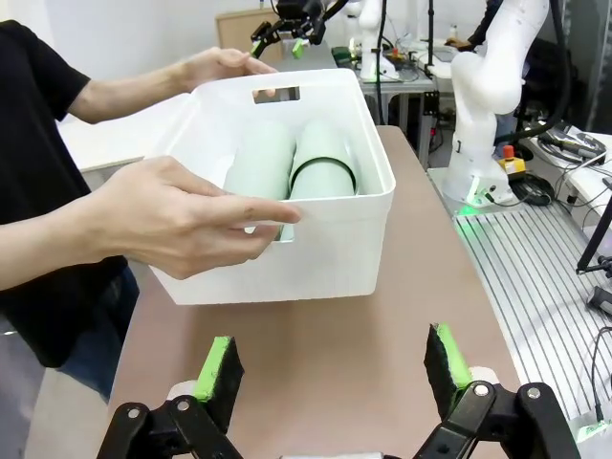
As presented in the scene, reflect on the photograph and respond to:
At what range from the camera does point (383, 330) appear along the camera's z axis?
0.496m

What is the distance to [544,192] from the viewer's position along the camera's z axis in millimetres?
925

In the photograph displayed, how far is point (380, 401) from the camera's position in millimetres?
415

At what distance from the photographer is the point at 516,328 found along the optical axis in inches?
24.35

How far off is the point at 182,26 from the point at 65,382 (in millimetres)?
3175

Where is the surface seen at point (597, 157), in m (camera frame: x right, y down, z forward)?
(0.996, -0.274, 0.874)

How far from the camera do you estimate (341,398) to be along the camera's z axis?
0.423 metres

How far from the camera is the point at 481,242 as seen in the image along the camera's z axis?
31.90 inches

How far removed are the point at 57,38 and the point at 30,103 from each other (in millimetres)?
1500

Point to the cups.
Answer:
[323, 178]

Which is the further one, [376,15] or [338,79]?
[376,15]

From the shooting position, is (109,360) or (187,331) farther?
(109,360)

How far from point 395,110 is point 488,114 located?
6.086 feet

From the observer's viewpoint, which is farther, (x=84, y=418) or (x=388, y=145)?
(x=84, y=418)

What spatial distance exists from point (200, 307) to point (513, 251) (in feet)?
2.443

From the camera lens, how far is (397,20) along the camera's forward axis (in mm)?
2384

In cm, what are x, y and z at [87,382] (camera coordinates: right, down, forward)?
(-47.0, 30.9, 58.6)

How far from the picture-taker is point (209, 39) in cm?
295.8
